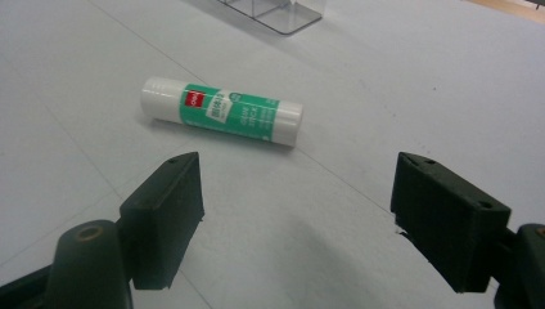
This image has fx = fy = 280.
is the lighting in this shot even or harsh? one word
Even
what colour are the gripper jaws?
Black or very dark grey
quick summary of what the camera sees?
A white glue stick with a green label lies on a pale surface in front of two dark gripper jaws, with part of a clear plastic item at the top edge.
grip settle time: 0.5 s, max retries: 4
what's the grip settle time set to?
The grip settle time is set to 0.5 s.
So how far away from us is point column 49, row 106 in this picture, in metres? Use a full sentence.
The distance between the camera and point column 49, row 106 comes out to 0.188 m.
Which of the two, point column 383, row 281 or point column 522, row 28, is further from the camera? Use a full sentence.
Between point column 383, row 281 and point column 522, row 28, the object deeper in the scene is point column 522, row 28.
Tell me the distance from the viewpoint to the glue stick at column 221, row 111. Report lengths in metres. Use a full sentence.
The camera is separated from the glue stick at column 221, row 111 by 0.161 m.
